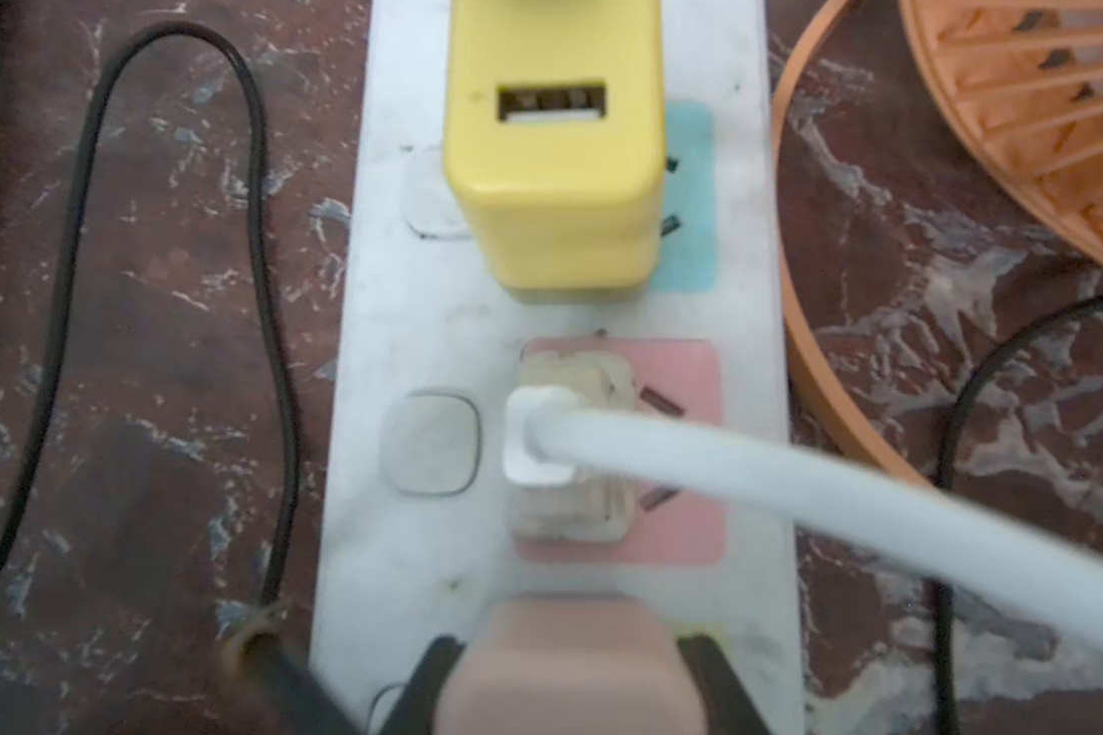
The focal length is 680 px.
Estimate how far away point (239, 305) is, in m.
0.153
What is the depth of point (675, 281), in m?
0.119
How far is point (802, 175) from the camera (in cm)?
15.5
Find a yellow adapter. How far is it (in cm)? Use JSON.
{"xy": [555, 88], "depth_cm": 7.9}
